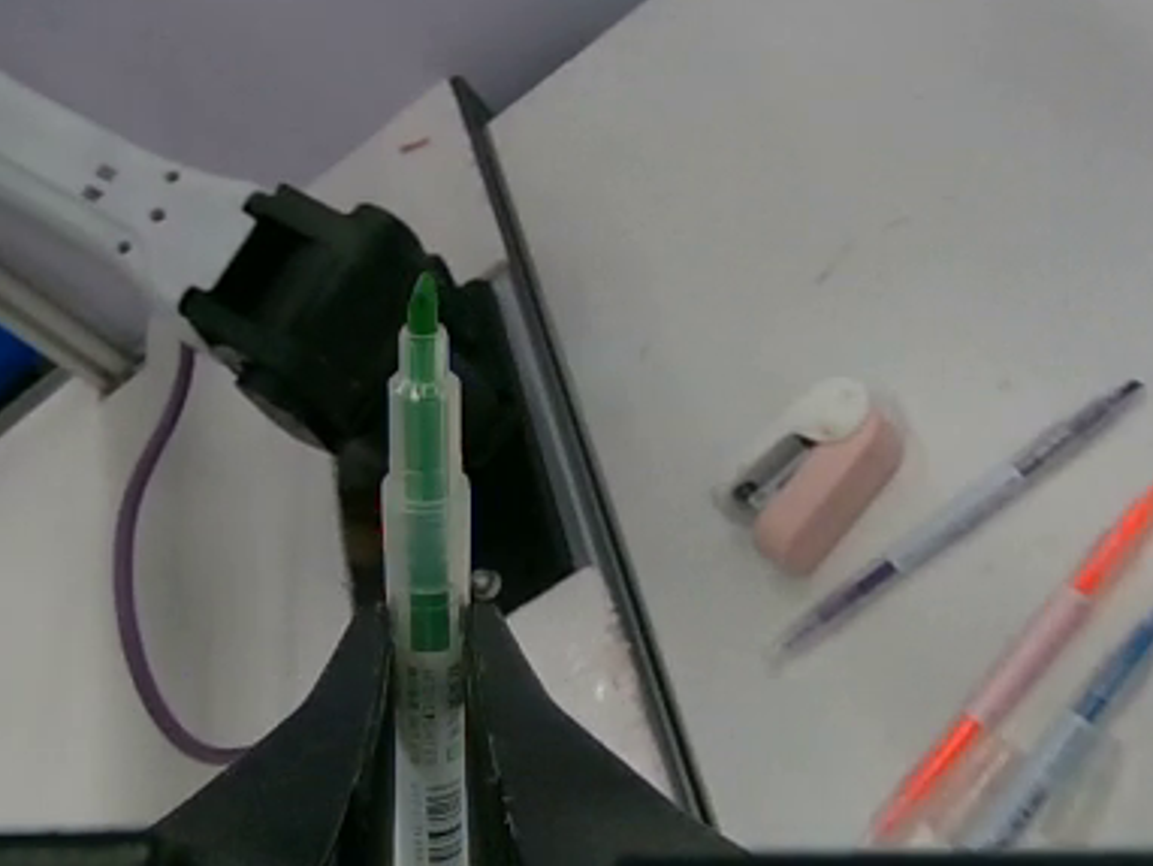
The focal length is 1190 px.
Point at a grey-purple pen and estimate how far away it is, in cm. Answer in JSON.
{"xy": [1069, 436], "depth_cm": 37.0}
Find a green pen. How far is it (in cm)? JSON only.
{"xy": [427, 490], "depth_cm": 12.8}
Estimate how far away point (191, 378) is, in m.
0.759
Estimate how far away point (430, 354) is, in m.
0.128
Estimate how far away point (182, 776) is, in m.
0.562
